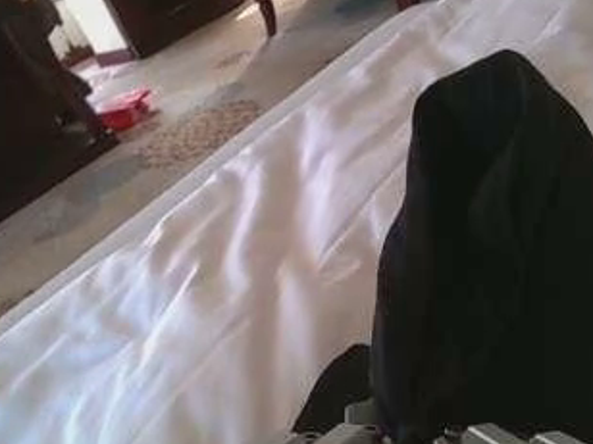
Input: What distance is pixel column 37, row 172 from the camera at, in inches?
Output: Roughly 132.5 inches.
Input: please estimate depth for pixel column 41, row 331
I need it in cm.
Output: 63.4 centimetres, roughly.
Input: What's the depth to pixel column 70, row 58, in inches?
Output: 207.2 inches, roughly.
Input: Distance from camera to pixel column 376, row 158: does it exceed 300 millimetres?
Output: Yes
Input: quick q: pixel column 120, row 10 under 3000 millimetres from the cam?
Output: No
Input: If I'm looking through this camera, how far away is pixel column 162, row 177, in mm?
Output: About 2828 millimetres from the camera.
